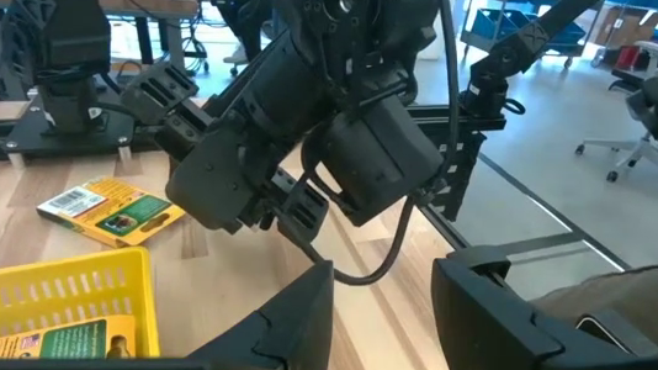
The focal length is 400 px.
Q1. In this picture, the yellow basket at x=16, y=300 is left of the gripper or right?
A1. left

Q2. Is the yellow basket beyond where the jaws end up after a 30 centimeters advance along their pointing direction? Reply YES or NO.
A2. NO

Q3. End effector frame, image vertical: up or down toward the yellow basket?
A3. down

